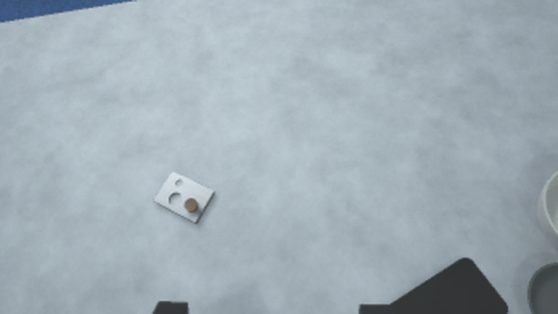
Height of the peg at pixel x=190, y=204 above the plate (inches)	0.4 inches
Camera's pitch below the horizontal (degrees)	66 degrees
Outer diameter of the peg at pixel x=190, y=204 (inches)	0.7 inches
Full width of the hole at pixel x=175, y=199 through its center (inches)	0.8 inches
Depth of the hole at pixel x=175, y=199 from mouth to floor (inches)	0.2 inches
